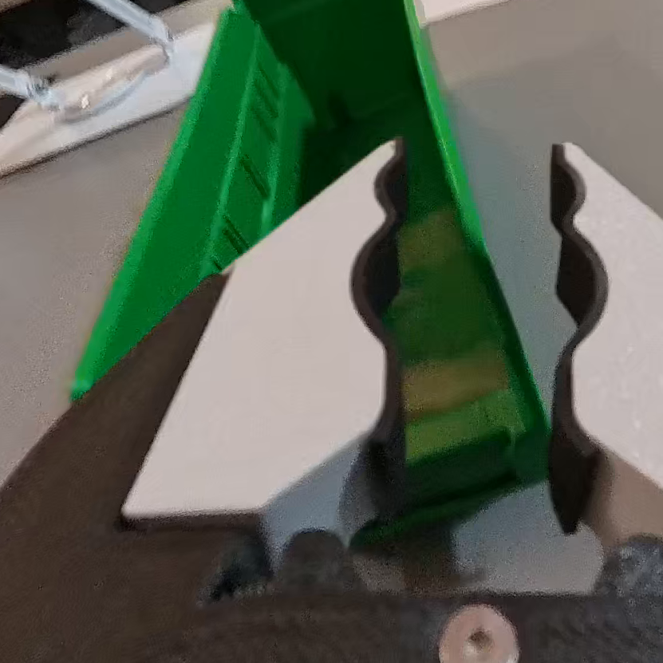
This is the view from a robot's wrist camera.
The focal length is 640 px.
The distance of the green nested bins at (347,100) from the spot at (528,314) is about 21.1 centimetres.
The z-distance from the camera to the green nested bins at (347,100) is 39.1 centimetres.
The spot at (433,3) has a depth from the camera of 46.7 centimetres.
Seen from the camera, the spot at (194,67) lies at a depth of 58.7 centimetres.
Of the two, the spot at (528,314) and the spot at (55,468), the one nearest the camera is the spot at (55,468).
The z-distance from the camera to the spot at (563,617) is 5.4 centimetres.
